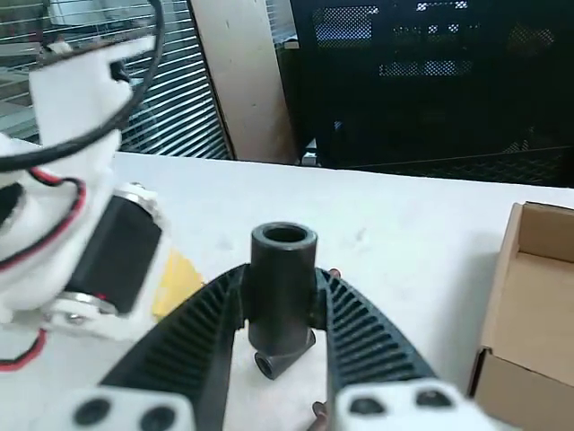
the depth at the surface at x=409, y=122? Answer in m.
Approximately 0.765 m.

Estimate the camera's range to the surface at x=248, y=116. Answer in m.
Approximately 1.378 m.

Find the depth of the surface at x=262, y=125. Answer in m.
Approximately 1.463 m.

